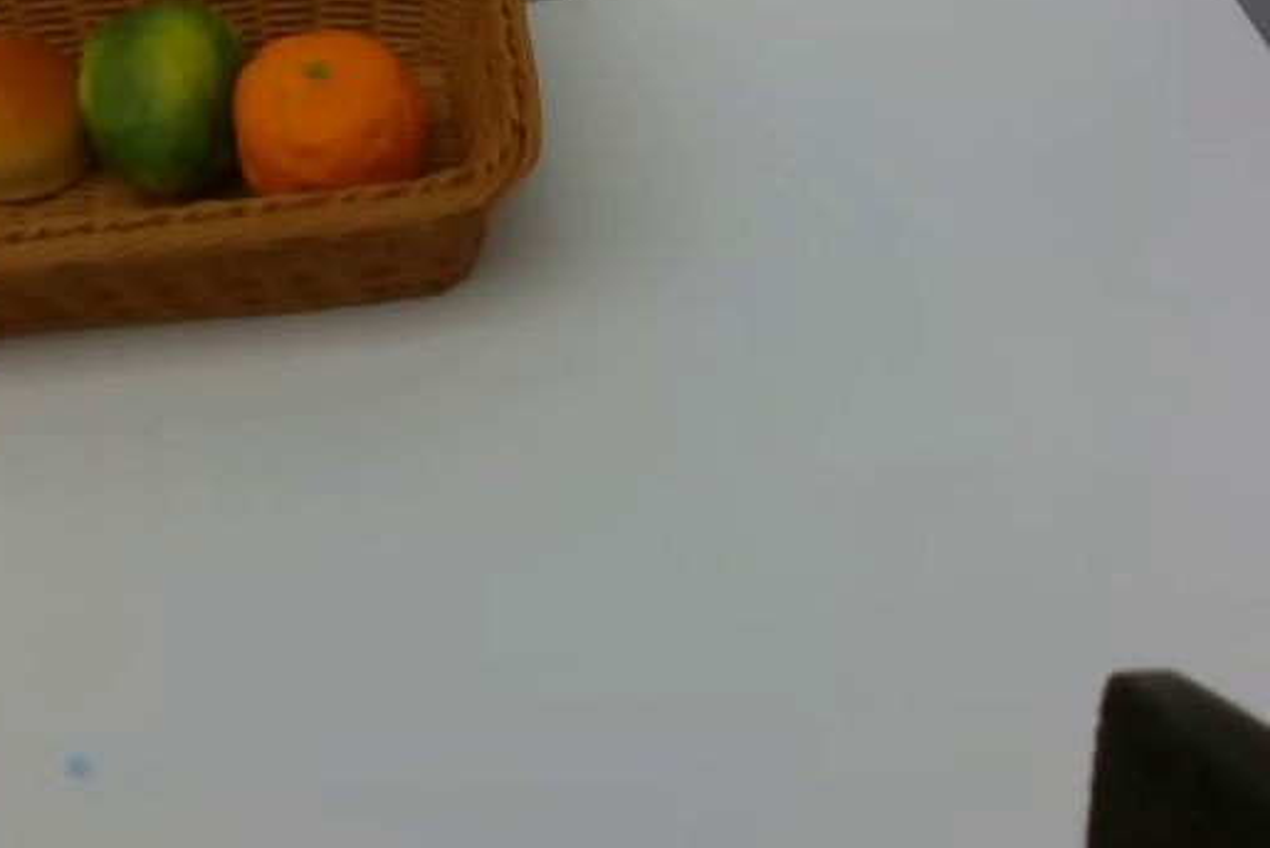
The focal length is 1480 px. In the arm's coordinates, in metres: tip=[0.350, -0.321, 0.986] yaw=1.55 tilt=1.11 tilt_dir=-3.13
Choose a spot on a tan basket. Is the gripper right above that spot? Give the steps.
Tan basket: pixel (112, 255)
Spot straight below the gripper: below the image
Offset right in the image: about -0.134 m
Offset up in the image: about 0.293 m
Image right, in the arm's axes = (cos(yaw), sin(yaw)) = (cos(1.55), sin(1.55)) = (0.021, 1.000)
Image up, in the arm's axes = (-sin(yaw), cos(yaw)) = (-1.000, 0.021)
Move = offset right * image right + offset up * image up = -0.134 * (0.021, 1.000) + 0.293 * (-1.000, 0.021) = (-0.296, -0.128) m
Goal = tip + move = (0.350, -0.321) + (-0.296, -0.128) = (0.054, -0.449) m
Distance to move = sqrt((-0.296)^2 + (-0.128)^2) = 0.322 m
Lined up (within 0.02 m)? 0.322 >= 0.02, so no
